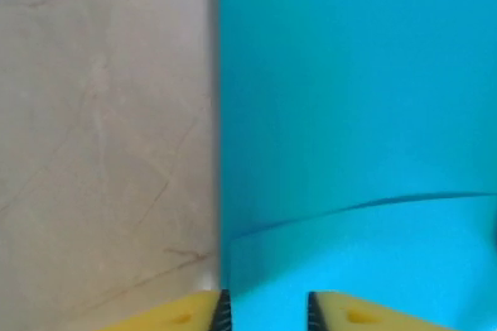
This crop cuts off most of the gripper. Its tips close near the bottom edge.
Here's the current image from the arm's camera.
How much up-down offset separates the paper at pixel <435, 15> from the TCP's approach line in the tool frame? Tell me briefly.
Target offset 5 centimetres up.

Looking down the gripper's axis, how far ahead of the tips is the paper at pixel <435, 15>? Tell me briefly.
Roughly 4 centimetres.

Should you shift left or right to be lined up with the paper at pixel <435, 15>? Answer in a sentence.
It's right for the paper at pixel <435, 15>.

